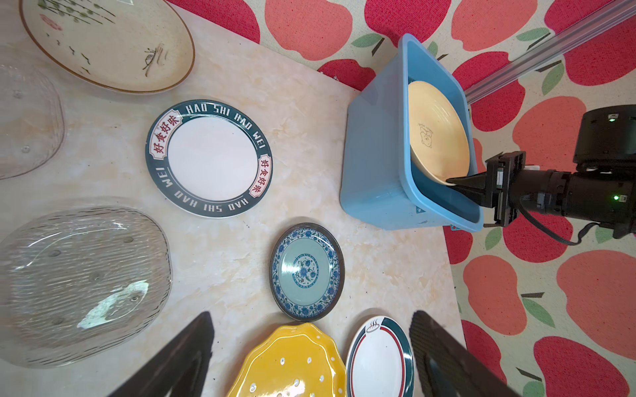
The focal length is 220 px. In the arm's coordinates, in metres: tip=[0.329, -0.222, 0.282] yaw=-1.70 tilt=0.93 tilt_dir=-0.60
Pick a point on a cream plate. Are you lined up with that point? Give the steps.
Cream plate: at (122, 43)
Where the gripper would land if lowered straight down: (210, 291)
Gap right in the picture: about -0.163 m
Gap up in the picture: about 0.322 m
Picture right, in the arm's axes = (cos(yaw), sin(yaw)) = (cos(-1.70), sin(-1.70)) = (-0.129, -0.992)
Picture up, in the arm's axes = (-sin(yaw), cos(yaw)) = (0.992, -0.129)
Move = gap right * picture right + gap up * picture up = -0.163 * (-0.129, -0.992) + 0.322 * (0.992, -0.129) = (0.340, 0.120) m
New position = tip + move = (0.329, -0.222) + (0.340, 0.120) = (0.669, -0.102) m
Distance to move = sqrt(0.340^2 + 0.120^2) = 0.361 m
Lined up (within 0.02 m)? 0.361 >= 0.02, so no
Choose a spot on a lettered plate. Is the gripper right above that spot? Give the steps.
Lettered plate: at (208, 152)
Where the gripper would land if lowered straight down: (210, 291)
Gap right in the picture: about -0.029 m
Gap up in the picture: about 0.194 m
Picture right, in the arm's axes = (cos(yaw), sin(yaw)) = (cos(-1.70), sin(-1.70)) = (-0.129, -0.992)
Picture up, in the arm's axes = (-sin(yaw), cos(yaw)) = (0.992, -0.129)
Move = gap right * picture right + gap up * picture up = -0.029 * (-0.129, -0.992) + 0.194 * (0.992, -0.129) = (0.196, 0.004) m
New position = tip + move = (0.329, -0.222) + (0.196, 0.004) = (0.525, -0.218) m
Distance to move = sqrt(0.196^2 + 0.004^2) = 0.196 m
Lined up (within 0.02 m)? 0.196 >= 0.02, so no
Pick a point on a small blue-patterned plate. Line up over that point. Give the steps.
Small blue-patterned plate: at (308, 262)
Where the gripper would land if lowered straight down: (210, 291)
Gap right in the picture: about 0.156 m
Gap up in the picture: about 0.039 m
Picture right, in the arm's axes = (cos(yaw), sin(yaw)) = (cos(-1.70), sin(-1.70)) = (-0.129, -0.992)
Picture up, in the arm's axes = (-sin(yaw), cos(yaw)) = (0.992, -0.129)
Move = gap right * picture right + gap up * picture up = 0.156 * (-0.129, -0.992) + 0.039 * (0.992, -0.129) = (0.019, -0.160) m
New position = tip + move = (0.329, -0.222) + (0.019, -0.160) = (0.348, -0.382) m
Distance to move = sqrt(0.019^2 + (-0.160)^2) = 0.161 m
Lined up before moving (within 0.02 m)? 0.161 >= 0.02, so no
